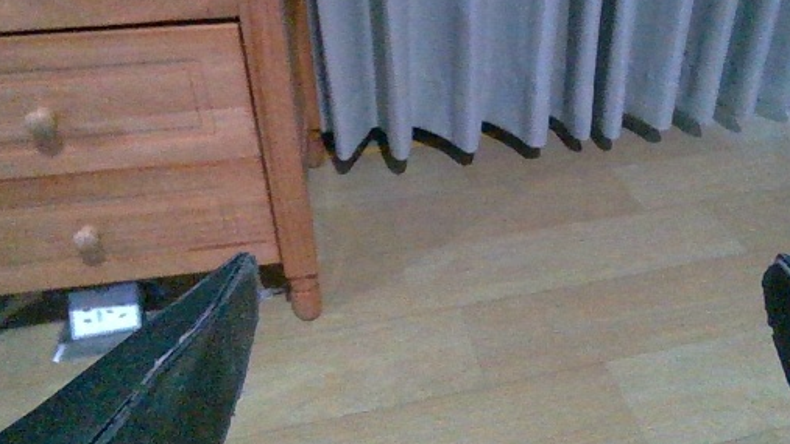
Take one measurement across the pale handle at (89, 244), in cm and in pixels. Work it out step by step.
Physical size ≈ 3.9 cm
Opposite edges: (81, 227), (97, 261)
Size in pixels = √((97 - 81)² + (261 - 227)²) = 38 px
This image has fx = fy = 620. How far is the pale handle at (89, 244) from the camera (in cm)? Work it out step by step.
Distance from the camera = focal length × physical size / size in pixels = 620 × 3.9 / 38 = 63.6 cm
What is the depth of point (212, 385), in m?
0.09
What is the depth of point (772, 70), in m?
1.07
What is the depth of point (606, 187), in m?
1.10
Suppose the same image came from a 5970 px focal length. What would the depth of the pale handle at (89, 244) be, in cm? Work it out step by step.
Distance from the camera = focal length × physical size / size in pixels = 5970 × 3.9 / 38 = 612.7 cm
